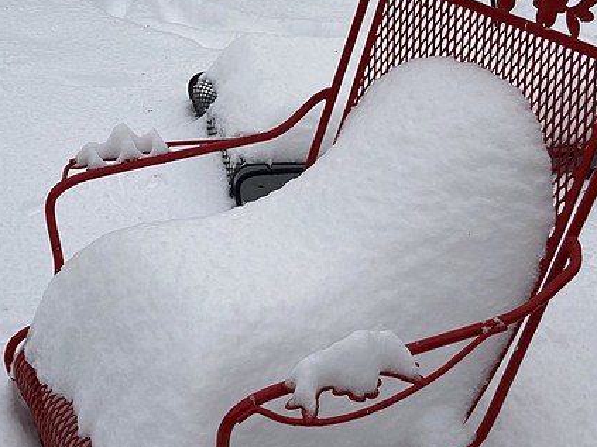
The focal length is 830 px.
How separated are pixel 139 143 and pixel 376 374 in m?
1.04

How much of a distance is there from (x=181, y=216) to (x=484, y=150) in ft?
5.02

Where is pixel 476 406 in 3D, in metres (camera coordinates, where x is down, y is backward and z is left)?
(0.47, -2.14, -0.45)

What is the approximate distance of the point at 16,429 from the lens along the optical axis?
2.11 meters

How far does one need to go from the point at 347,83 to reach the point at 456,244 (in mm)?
1642

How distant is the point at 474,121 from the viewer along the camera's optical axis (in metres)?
1.84

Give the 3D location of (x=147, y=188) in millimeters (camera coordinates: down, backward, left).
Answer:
(-138, -3256, 598)

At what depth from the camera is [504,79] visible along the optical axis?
193 centimetres

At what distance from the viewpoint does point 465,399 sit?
6.41 ft

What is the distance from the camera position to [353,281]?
1.71 metres

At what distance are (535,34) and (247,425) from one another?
41.1 inches

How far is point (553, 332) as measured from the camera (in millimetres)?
2509

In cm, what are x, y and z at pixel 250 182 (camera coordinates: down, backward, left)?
(-16, -320, 19)

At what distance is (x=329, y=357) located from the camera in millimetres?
1352

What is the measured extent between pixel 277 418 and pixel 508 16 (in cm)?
106

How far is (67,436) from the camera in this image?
185cm

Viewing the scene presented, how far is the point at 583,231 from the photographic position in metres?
2.97
